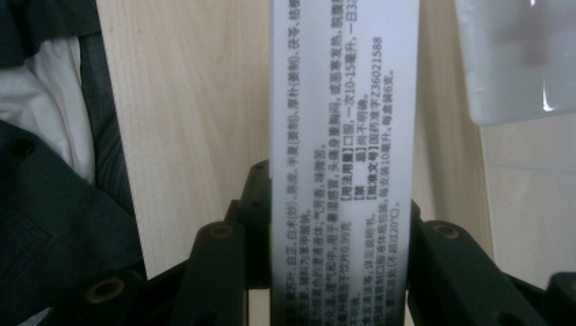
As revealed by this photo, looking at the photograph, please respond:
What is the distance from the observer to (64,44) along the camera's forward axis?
0.824 feet

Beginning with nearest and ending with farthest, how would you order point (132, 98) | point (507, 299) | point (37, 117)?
point (507, 299)
point (132, 98)
point (37, 117)

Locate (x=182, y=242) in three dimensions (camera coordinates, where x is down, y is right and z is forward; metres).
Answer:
(0.051, -0.067, 0.188)

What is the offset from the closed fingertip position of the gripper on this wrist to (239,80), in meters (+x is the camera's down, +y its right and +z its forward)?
(-0.057, -0.038, 0.068)

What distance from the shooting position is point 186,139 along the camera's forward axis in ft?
0.598

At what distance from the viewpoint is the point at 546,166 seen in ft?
0.637

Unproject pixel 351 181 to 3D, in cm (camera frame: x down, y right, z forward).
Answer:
(0.4, 1.4, 6.3)

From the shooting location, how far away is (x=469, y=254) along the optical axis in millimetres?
64

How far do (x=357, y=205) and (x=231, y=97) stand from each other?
0.137m

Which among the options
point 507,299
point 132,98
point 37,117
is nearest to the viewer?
point 507,299

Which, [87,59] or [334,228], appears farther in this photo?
[87,59]

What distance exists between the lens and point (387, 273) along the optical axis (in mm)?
68

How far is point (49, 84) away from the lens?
0.250m

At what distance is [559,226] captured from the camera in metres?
0.199

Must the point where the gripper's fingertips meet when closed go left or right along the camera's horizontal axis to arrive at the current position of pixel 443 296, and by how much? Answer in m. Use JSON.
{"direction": "right", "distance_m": 0.022}

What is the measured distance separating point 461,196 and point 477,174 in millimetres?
18

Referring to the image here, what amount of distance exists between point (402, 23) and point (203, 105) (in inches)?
5.63

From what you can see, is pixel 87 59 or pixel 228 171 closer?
pixel 228 171

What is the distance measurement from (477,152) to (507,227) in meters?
0.056

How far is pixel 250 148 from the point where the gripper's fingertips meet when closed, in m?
0.080

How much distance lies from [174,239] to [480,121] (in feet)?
0.592

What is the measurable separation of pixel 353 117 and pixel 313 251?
30 millimetres

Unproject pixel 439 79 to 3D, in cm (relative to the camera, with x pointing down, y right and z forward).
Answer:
(-5.3, 9.6, 18.5)

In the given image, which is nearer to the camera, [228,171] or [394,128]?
[394,128]

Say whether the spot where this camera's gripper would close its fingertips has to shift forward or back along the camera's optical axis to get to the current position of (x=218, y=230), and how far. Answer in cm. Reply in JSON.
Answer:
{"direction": "back", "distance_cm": 3.9}

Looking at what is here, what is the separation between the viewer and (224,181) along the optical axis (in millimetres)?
186

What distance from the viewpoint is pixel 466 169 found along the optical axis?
0.192 m
